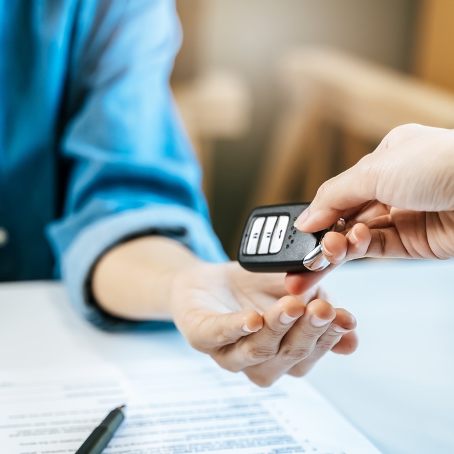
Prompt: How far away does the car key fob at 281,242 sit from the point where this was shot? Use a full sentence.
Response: From the lens, the car key fob at 281,242 is about 67.6 centimetres away.

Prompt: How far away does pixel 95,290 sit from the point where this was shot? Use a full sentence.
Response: From the lens, pixel 95,290 is about 83.9 centimetres away.

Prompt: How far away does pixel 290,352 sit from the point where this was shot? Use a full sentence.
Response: From the lens, pixel 290,352 is about 65.9 centimetres away.

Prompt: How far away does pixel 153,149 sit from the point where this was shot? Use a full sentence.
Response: From the lens, pixel 153,149 is about 98.0 centimetres away.

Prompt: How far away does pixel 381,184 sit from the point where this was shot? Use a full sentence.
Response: From the lens, pixel 381,184 is about 61.0 centimetres away.

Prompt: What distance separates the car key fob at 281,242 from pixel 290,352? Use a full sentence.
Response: From the car key fob at 281,242 to pixel 290,352 it is 7.2 centimetres.

